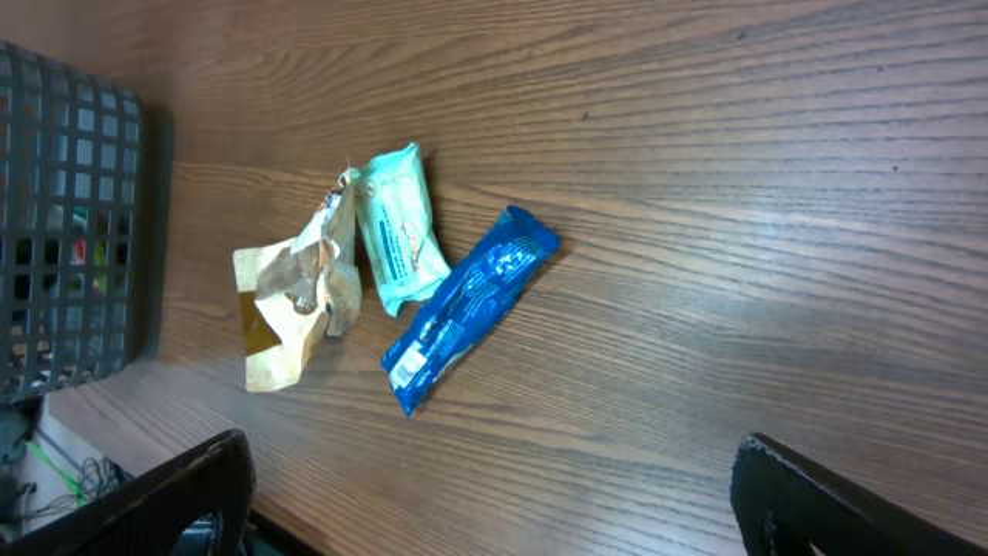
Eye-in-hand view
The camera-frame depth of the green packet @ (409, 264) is forty centimetres.
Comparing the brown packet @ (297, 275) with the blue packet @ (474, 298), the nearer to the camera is the blue packet.
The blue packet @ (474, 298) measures five centimetres across.
